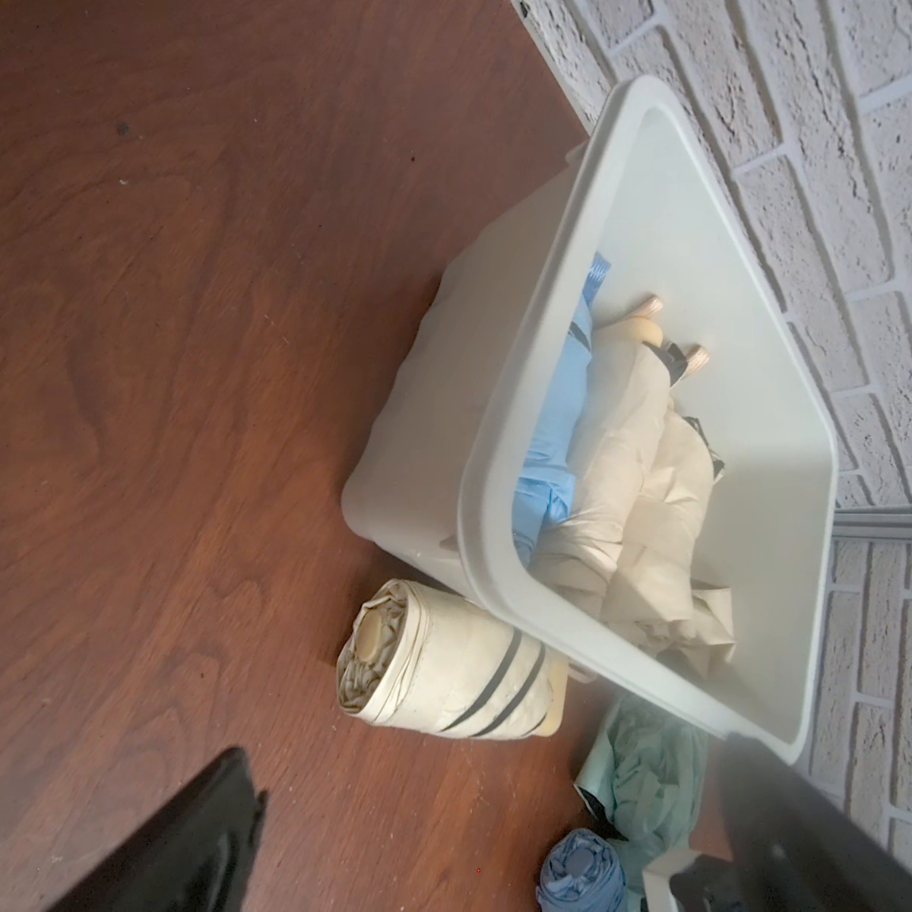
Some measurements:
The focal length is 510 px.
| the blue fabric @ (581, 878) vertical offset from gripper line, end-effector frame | Down 29 cm. |
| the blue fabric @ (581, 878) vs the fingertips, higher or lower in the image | Lower. |
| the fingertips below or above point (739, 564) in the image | Below. |
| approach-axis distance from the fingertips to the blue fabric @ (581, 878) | 13 cm. |
